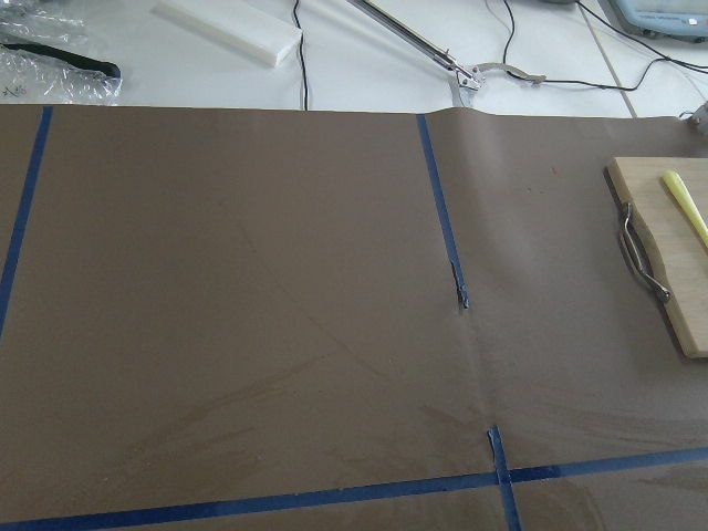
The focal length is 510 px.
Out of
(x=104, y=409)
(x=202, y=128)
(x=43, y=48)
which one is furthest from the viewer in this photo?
(x=43, y=48)

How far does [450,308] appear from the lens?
1.591 feet

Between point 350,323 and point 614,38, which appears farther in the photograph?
point 614,38

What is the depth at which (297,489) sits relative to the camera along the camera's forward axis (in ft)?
1.282

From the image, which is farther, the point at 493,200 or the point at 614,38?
the point at 614,38

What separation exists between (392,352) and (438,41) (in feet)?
1.945

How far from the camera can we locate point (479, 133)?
0.598 metres

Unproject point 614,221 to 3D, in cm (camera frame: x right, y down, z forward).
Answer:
(28.6, -5.1, 56.5)

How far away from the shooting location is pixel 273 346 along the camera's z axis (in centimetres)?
44.2

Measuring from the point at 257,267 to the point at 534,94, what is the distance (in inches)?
22.38

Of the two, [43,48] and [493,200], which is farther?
[43,48]

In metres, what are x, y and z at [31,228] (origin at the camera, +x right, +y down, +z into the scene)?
(-0.290, -0.036, 0.461)

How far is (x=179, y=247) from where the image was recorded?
0.474 metres

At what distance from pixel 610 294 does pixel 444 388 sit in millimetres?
209

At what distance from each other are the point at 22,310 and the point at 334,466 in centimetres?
28.7

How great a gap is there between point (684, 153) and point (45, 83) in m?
0.800

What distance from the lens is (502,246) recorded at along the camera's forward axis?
52.8 cm

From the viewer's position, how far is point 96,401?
0.400m

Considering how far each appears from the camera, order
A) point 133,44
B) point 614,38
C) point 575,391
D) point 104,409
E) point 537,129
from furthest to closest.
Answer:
point 614,38
point 133,44
point 537,129
point 575,391
point 104,409

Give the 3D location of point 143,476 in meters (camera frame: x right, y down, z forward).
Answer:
(-0.156, 0.154, 0.380)

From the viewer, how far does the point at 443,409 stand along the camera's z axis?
437mm

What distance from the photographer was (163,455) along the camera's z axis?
0.389m

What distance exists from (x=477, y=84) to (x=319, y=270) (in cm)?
47.2
